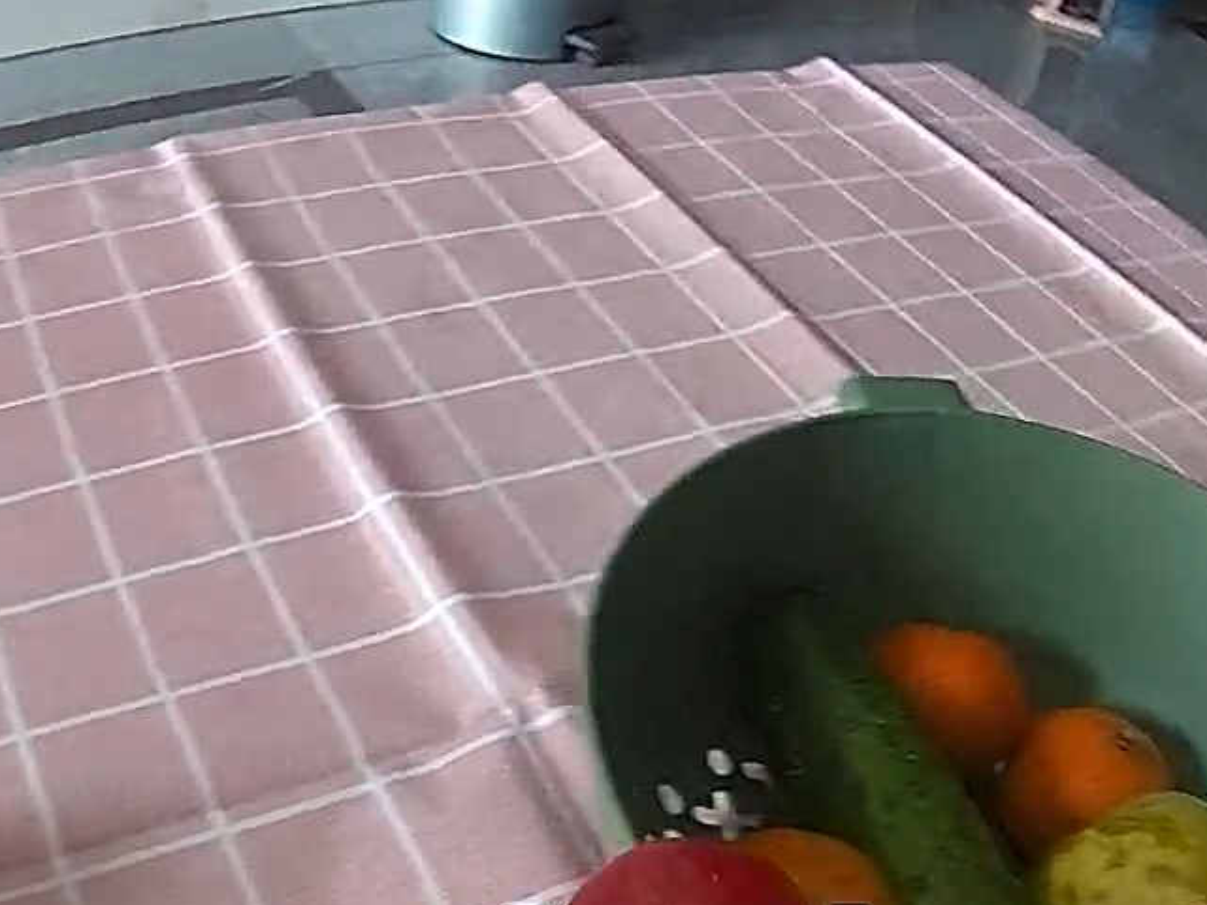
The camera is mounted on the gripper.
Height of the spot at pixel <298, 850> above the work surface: 0.0 in.
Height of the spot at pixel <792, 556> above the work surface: 2.0 in.
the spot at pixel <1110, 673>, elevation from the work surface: 1.0 in.
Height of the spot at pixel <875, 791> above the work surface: 1.9 in.
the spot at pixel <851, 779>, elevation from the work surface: 1.9 in.
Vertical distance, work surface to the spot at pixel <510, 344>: 0.0 in.
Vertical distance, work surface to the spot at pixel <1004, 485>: 2.6 in.
